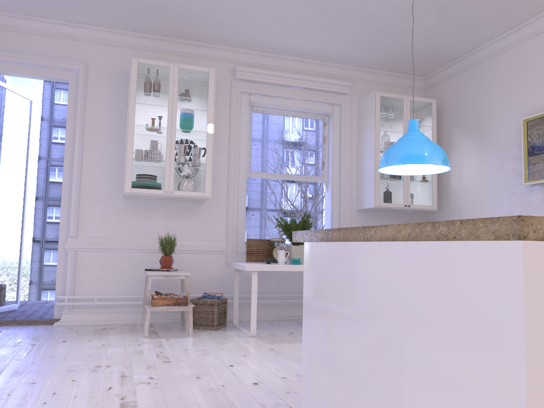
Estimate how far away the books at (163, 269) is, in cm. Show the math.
Opposite edges: (144, 269), (178, 270)
Actual span: about 31.0 cm
Span in the image = sqrt((178 - 144)^2 + (270 - 269)^2) = 34 px
Focal length: about 470 px
Distance = focal length * actual span / span in the image = 470 * 31.0 / 34 = 428.5 cm
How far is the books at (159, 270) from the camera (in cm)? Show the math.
Opposite edges: (144, 270), (178, 270)
Actual span: about 31.1 cm
Span in the image = 178 - 144 = 34 px
Distance = focal length * actual span / span in the image = 470 * 31.1 / 34 = 429.9 cm
